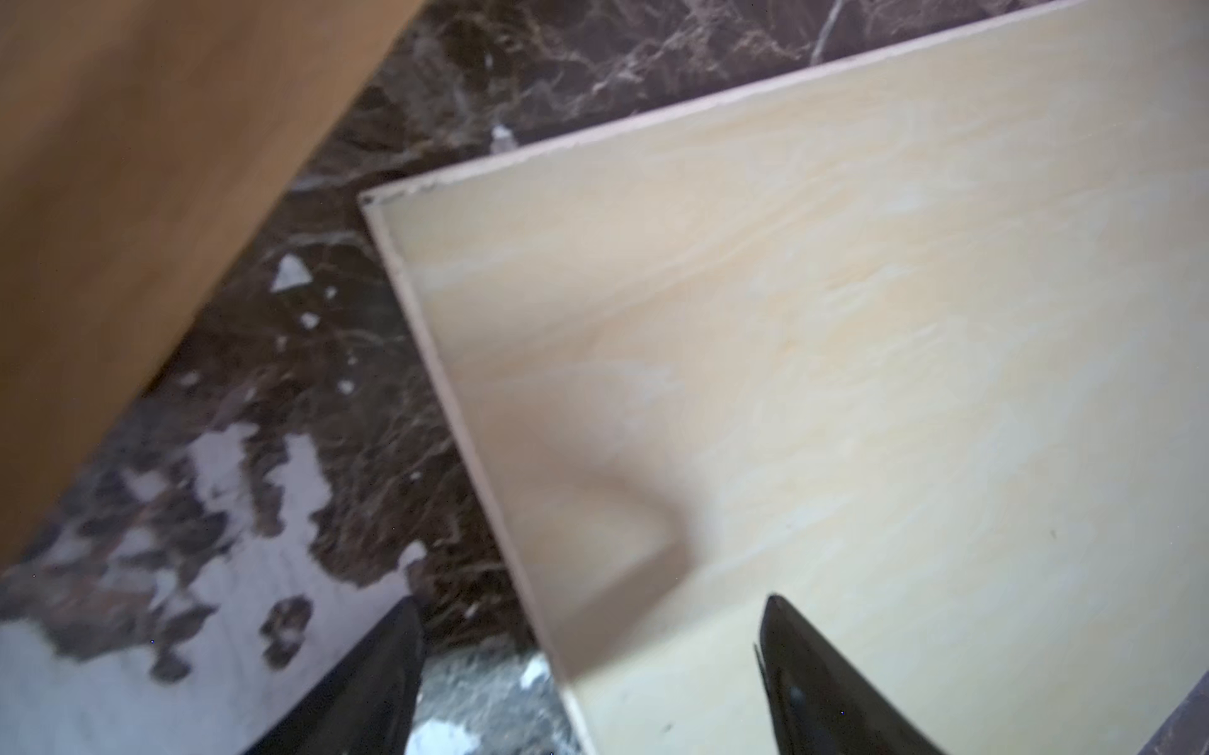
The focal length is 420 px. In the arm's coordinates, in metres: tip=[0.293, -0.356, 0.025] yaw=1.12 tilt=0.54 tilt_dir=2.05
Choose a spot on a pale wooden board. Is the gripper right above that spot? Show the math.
Pale wooden board: pixel (812, 323)
Spot straight below the gripper: (571, 581)
Error right in the picture: about 0.070 m
Error up in the picture: about 0.063 m
Picture right, in the arm's axes = (cos(yaw), sin(yaw)) = (cos(1.12), sin(1.12)) = (0.436, 0.900)
Picture up, in the arm's axes = (-sin(yaw), cos(yaw)) = (-0.900, 0.436)
Move = error right * picture right + error up * picture up = 0.070 * (0.436, 0.900) + 0.063 * (-0.900, 0.436) = (-0.026, 0.090) m
Goal = tip + move = (0.293, -0.356) + (-0.026, 0.090) = (0.267, -0.266) m
Distance to move = sqrt((-0.026)^2 + 0.090^2) = 0.094 m
Lined up (within 0.02 m)? 0.094 >= 0.02, so no
